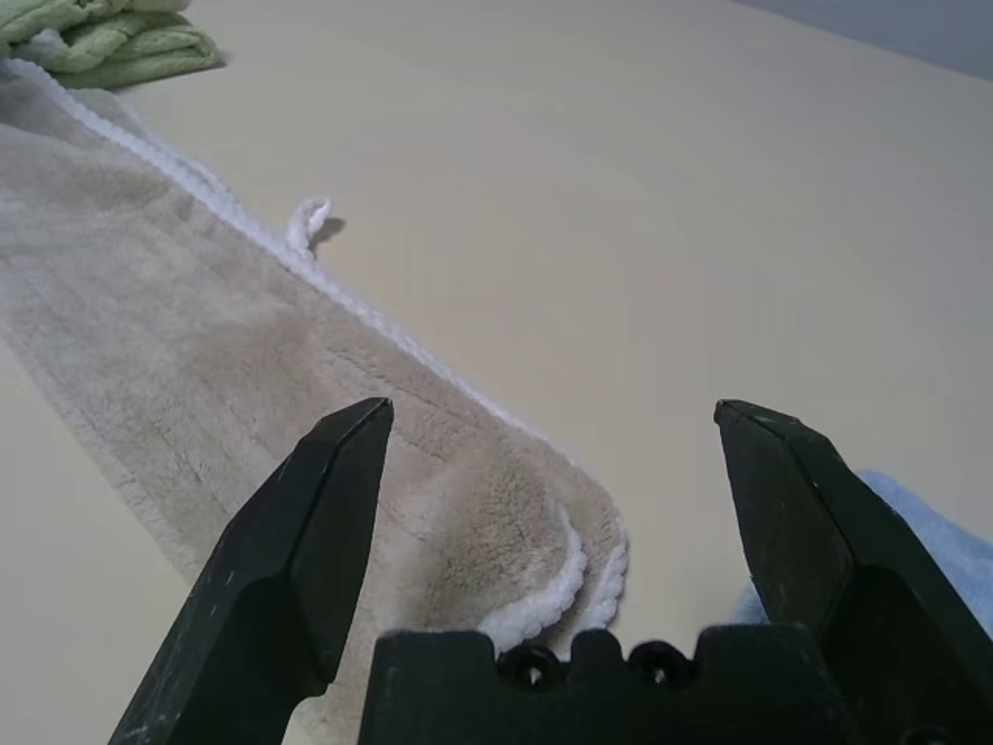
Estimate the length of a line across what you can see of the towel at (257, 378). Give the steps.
True size ≈ 12.4 cm
Opposite edges: (119, 489), (358, 298)
Apparent size = √((358 - 119)² + (489 - 298)²) = 306 px
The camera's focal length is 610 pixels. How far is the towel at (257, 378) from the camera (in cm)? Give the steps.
Distance = focal length · true size / apparent size = 610 · 12.4 / 306 = 24.7 cm
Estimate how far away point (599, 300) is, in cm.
32.1
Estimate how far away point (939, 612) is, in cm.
6.8
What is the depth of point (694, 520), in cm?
22.5
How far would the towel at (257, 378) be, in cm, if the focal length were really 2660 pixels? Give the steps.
Distance = focal length · true size / apparent size = 2660 · 12.4 / 306 = 107.8 cm
